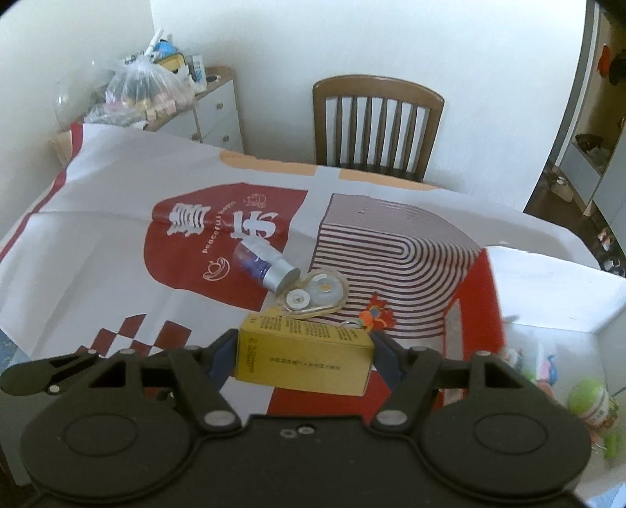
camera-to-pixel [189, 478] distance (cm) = 3.8
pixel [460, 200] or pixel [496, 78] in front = pixel [460, 200]
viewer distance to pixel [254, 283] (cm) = 32.1
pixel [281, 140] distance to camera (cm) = 111.0
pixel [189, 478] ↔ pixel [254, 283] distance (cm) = 28.6
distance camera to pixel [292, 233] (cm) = 35.8
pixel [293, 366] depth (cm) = 12.6
